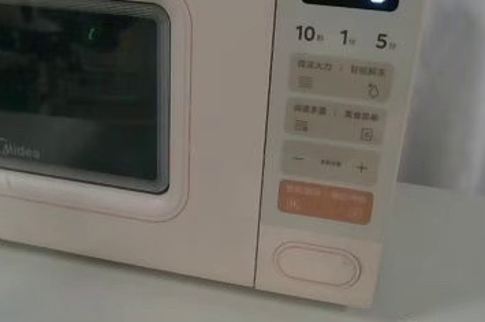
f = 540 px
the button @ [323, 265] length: 0.06 m.
